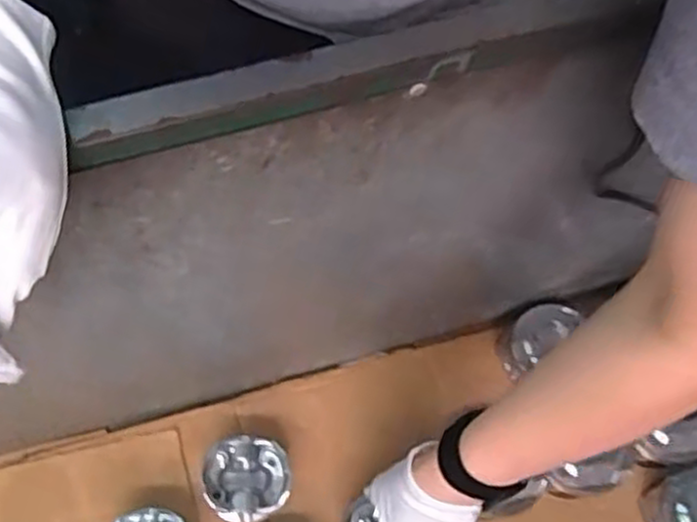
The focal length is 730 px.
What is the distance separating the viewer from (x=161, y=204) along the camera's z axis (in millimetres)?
364

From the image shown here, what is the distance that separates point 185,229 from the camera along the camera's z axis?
0.395 metres

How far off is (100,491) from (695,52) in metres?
0.602

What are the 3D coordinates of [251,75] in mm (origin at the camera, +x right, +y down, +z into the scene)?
(-44, -76, 328)

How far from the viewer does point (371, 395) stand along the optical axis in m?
0.757

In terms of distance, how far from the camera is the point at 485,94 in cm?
39.2

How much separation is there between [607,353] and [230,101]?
22.6 centimetres

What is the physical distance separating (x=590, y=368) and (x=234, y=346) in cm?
28.8

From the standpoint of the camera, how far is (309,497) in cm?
71.6

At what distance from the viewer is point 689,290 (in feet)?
1.164

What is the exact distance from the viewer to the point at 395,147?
0.404m

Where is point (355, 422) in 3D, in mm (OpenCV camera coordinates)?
(5, 169, 746)

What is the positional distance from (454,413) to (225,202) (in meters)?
0.444

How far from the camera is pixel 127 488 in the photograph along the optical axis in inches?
26.25

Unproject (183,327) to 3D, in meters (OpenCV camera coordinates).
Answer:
(-0.121, 0.049, 0.518)

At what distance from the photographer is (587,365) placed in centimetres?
40.7
